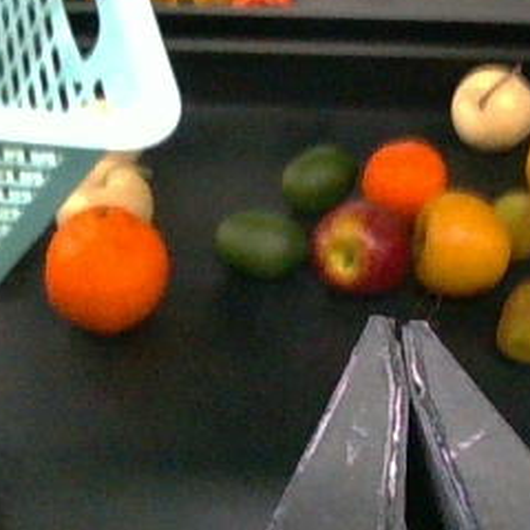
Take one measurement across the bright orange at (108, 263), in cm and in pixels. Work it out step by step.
Physical span ≈ 9.5 cm
Edge pixels: (78, 325), (133, 215)
Span in the image = √((133 - 78)² + (325 - 215)²) = 123 px
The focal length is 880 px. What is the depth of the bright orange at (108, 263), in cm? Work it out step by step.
Depth = focal length × physical span / span in the image = 880 × 9.5 / 123 = 68.0 cm
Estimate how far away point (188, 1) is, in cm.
130.0
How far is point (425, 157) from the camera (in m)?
0.82
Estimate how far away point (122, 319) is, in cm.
68.3
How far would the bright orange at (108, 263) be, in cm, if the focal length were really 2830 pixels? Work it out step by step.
Depth = focal length × physical span / span in the image = 2830 × 9.5 / 123 = 218.6 cm
